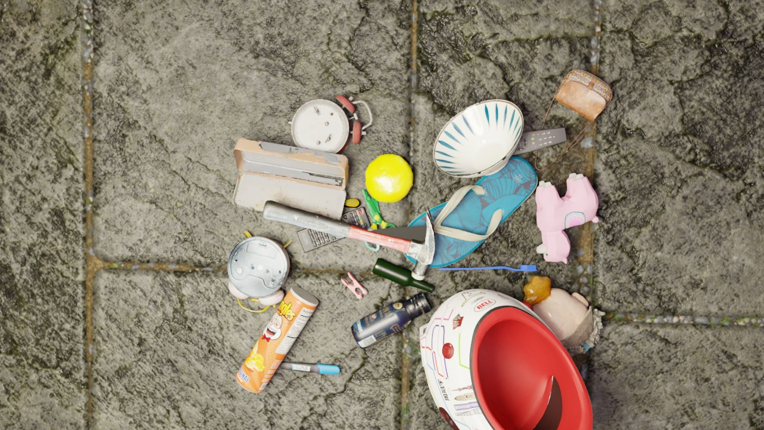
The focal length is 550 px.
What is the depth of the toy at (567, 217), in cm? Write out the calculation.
Edge pixels: (567, 178), (567, 262)
Actual span across the view: about 15.6 cm
Apparent span = 262 - 178 = 84 px
Distance = focal length * actual span / apparent span = 550 * 15.6 / 84 = 102.1 cm
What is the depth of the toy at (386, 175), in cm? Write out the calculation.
Edge pixels: (389, 153), (389, 202)
Actual span across the view: about 9.5 cm
Apparent span = 202 - 153 = 49 px
Distance = focal length * actual span / apparent span = 550 * 9.5 / 49 = 106.6 cm
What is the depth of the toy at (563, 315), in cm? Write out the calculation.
Edge pixels: (525, 285), (597, 341)
Actual span across the view: about 17.2 cm
Apparent span = sqrt((597 - 525)^2 + (341 - 285)^2) = 91 px
Distance = focal length * actual span / apparent span = 550 * 17.2 / 91 = 104.0 cm
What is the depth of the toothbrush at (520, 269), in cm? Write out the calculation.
Edge pixels: (438, 268), (536, 267)
Actual span across the view: about 18.9 cm
Apparent span = sqrt((536 - 438)^2 + (268 - 267)^2) = 98 px
Distance = focal length * actual span / apparent span = 550 * 18.9 / 98 = 106.1 cm
